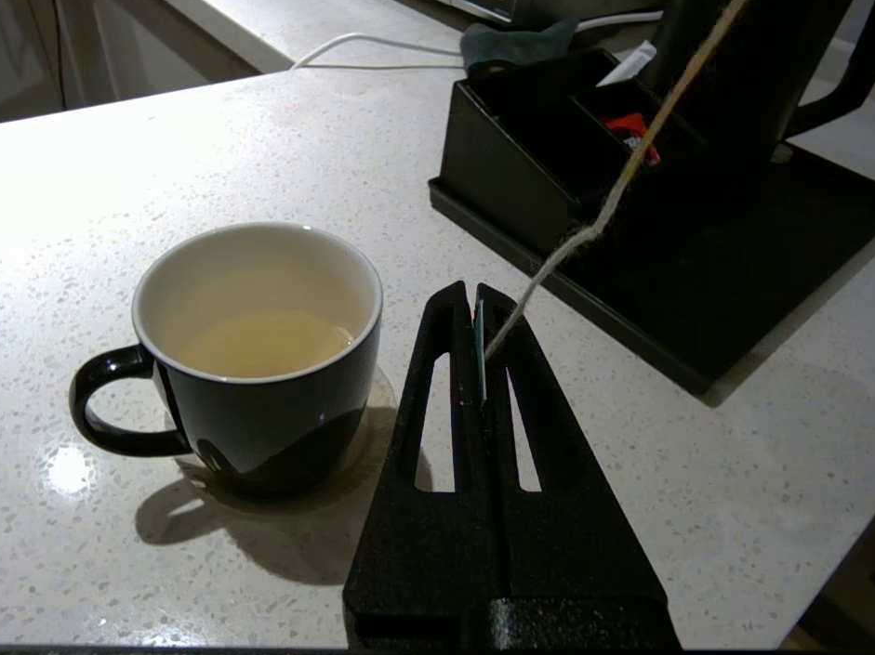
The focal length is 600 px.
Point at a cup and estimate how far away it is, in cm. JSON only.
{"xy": [267, 425], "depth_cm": 21.8}
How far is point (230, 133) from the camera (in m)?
0.503
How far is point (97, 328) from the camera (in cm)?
33.2
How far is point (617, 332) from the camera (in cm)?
36.3
